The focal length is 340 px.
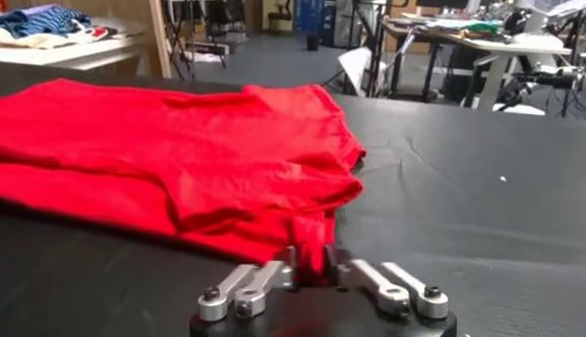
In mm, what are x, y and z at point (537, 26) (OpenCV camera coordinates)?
(995, -574, 1356)

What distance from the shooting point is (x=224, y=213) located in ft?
0.83

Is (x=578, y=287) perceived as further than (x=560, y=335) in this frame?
Yes

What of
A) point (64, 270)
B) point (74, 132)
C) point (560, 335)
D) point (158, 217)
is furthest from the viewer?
point (74, 132)

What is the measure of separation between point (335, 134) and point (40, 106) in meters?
0.38

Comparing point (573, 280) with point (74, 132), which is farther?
point (74, 132)

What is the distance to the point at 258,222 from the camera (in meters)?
0.26

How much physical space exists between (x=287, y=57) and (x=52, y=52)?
4.44 metres

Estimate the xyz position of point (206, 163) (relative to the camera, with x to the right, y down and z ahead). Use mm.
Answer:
(-81, -5, 313)

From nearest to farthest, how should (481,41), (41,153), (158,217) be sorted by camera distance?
(158,217), (41,153), (481,41)

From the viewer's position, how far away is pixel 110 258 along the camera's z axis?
23.5 cm

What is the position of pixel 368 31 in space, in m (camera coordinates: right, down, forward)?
(0.813, -1.468, 3.609)

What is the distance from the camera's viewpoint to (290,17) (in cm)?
701.2

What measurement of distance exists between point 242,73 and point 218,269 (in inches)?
160.23

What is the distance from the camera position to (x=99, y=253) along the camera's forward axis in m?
0.24

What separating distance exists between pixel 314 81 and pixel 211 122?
360.3 cm

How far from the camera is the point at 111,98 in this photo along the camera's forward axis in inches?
18.67

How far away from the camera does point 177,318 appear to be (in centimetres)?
19.5

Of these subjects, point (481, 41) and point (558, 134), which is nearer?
point (558, 134)

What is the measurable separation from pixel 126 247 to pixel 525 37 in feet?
5.36

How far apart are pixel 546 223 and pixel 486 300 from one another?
0.419 feet

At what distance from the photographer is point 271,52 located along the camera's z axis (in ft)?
17.43

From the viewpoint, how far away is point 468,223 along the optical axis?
284 mm
